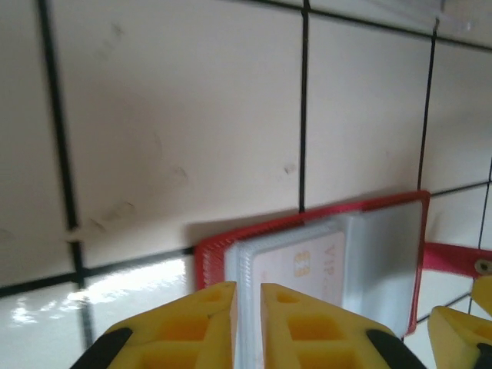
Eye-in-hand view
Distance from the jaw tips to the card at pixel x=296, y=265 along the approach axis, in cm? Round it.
4 centimetres ahead.
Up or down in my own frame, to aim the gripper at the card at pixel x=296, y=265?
In the gripper's own frame, the vertical direction toward the card at pixel x=296, y=265 is down.
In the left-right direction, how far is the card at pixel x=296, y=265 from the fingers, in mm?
23 millimetres right to line up with the card at pixel x=296, y=265.
